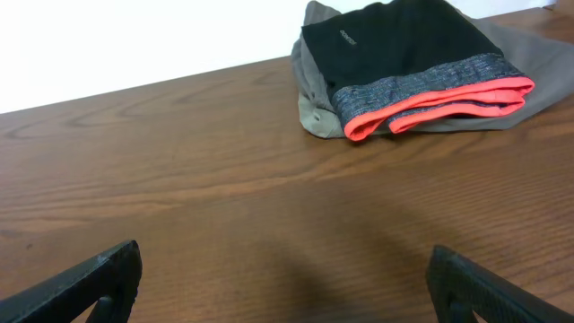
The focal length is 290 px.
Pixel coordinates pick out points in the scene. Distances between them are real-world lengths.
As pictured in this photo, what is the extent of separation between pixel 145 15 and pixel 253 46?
19.2cm

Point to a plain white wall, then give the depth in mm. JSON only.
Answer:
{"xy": [134, 45], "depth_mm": 530}

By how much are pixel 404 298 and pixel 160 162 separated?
1.013 ft

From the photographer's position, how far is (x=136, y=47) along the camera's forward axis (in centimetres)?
53.3

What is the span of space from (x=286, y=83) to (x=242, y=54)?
5.57 inches

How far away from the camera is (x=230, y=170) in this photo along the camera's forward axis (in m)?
0.335

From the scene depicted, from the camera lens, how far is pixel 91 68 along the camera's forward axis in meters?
0.551

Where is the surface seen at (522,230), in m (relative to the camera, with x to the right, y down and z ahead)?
(0.185, 0.054, 0.224)

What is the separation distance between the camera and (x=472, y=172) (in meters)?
0.274

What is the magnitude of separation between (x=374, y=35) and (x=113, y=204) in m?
0.379

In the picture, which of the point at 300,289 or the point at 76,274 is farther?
the point at 300,289

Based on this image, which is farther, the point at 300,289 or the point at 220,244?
the point at 220,244

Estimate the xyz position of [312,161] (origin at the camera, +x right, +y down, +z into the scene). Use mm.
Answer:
(31, 2, 324)

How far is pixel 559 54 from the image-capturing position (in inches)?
12.01

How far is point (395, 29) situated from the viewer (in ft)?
1.228

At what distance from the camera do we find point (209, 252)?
0.841 feet

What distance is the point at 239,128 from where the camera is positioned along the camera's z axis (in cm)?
39.9

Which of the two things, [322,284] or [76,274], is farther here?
[322,284]
